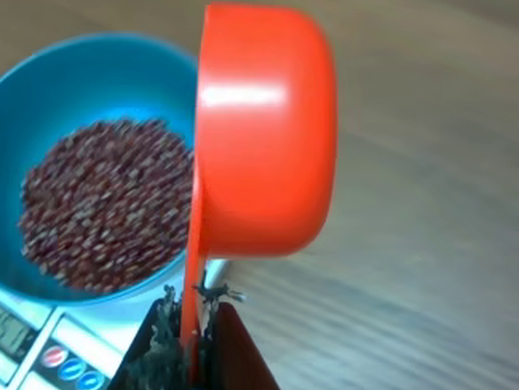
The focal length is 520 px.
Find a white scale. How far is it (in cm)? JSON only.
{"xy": [42, 352], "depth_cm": 32.4}
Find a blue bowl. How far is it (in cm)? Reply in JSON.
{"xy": [109, 75], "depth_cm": 35.1}
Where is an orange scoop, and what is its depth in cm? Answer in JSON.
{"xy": [265, 80], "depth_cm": 10.2}
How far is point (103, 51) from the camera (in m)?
0.337
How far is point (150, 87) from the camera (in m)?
0.352
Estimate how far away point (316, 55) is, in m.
0.108
